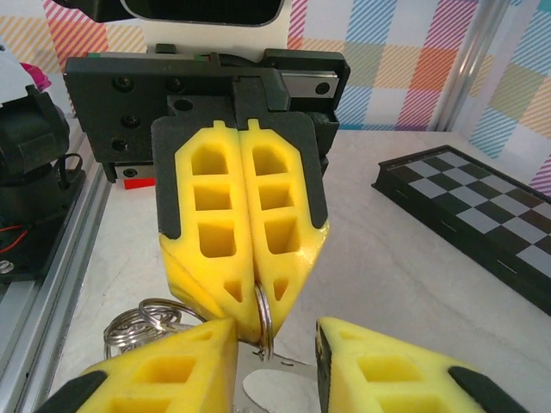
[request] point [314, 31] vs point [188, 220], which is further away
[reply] point [314, 31]
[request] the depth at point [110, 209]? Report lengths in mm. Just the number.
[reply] 436
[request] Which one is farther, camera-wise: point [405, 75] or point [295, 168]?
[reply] point [405, 75]
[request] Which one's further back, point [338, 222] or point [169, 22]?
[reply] point [338, 222]
